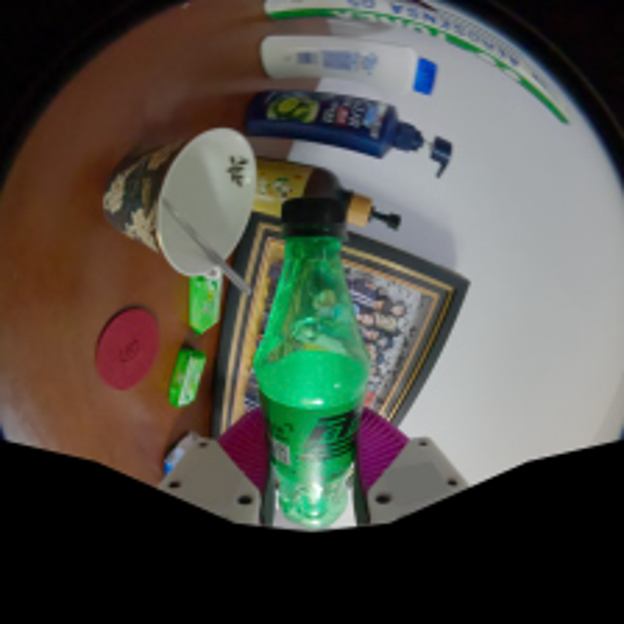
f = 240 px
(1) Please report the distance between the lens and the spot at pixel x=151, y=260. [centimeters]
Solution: Around 19.4 centimeters
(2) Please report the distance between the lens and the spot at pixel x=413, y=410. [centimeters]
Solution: Around 46.3 centimeters
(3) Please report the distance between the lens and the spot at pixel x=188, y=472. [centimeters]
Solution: Around 7.2 centimeters
